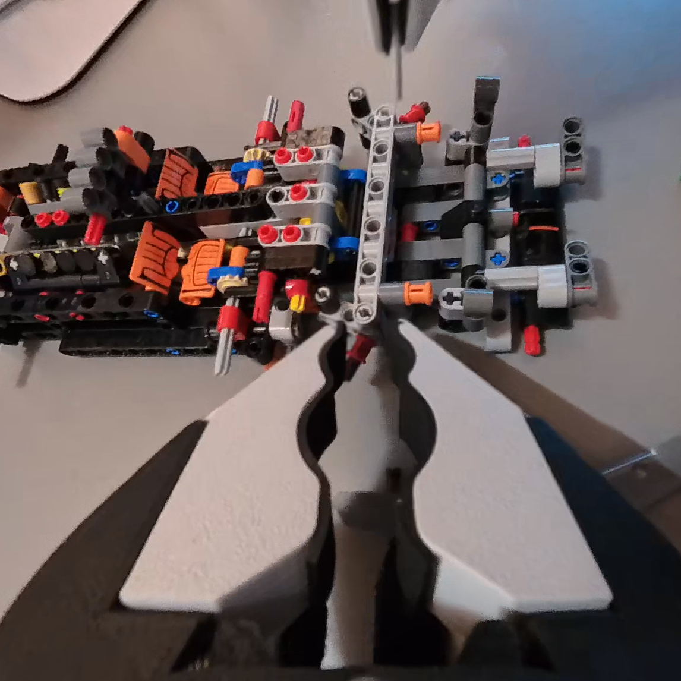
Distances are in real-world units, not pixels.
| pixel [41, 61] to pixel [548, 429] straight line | 13.5 inches. |
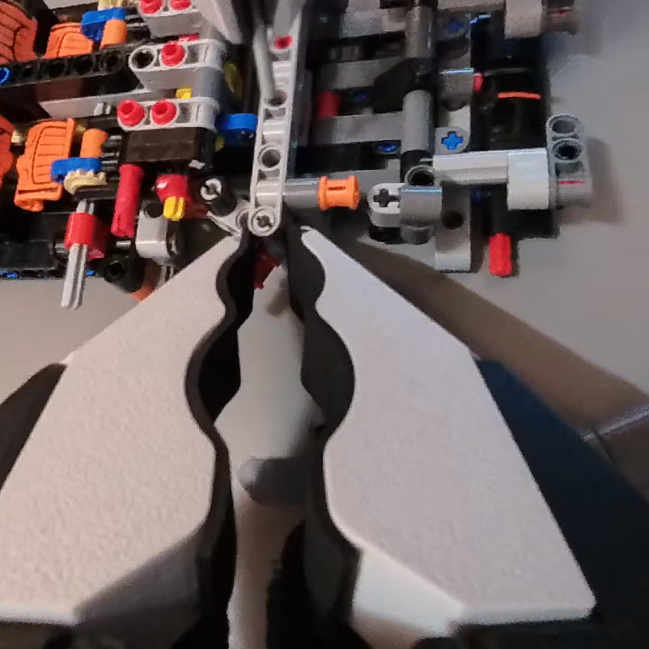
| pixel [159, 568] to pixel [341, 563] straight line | 0.8 inches. |
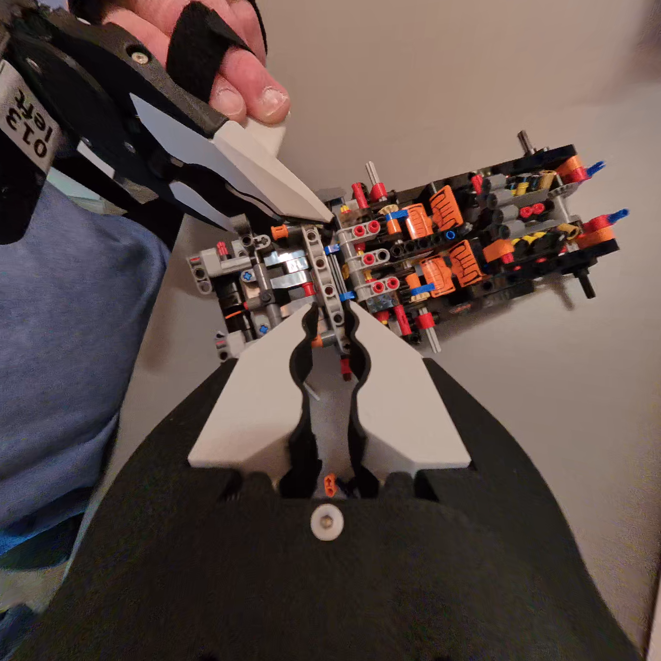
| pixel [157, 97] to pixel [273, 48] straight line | 10.9 inches. |
